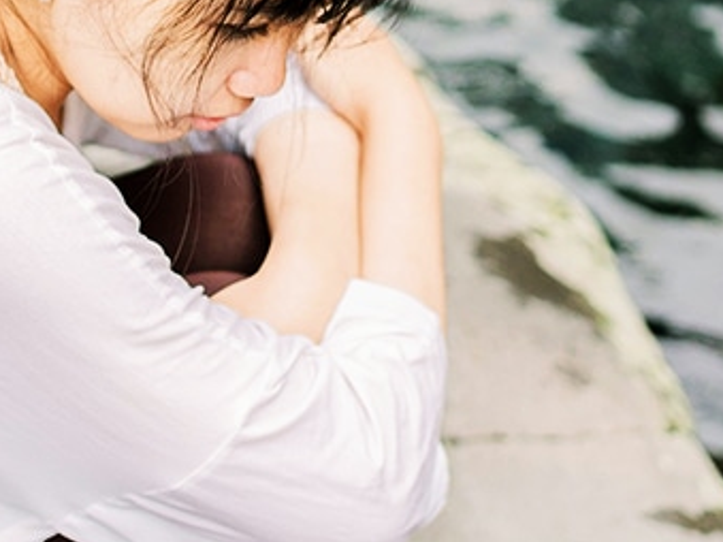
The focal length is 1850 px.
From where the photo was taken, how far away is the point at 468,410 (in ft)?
8.71

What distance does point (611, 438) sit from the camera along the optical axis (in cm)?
265

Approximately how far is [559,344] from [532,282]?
0.14 m

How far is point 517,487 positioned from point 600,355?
310 millimetres

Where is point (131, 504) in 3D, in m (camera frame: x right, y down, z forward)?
(-0.19, 0.20, 1.55)

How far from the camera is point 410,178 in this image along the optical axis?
1.93 meters

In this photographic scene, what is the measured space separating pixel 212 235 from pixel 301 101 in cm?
19

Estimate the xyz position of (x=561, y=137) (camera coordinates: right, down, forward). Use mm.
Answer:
(419, -284, 4022)

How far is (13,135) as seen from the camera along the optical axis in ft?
4.50

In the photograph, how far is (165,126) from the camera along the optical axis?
1.62 meters

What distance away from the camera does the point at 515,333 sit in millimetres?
2779

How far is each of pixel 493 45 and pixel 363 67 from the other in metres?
2.25

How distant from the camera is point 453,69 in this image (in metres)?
4.15

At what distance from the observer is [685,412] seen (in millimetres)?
2803

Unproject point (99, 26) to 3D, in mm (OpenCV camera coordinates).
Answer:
(-215, -200, 1499)

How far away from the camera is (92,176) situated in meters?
1.43
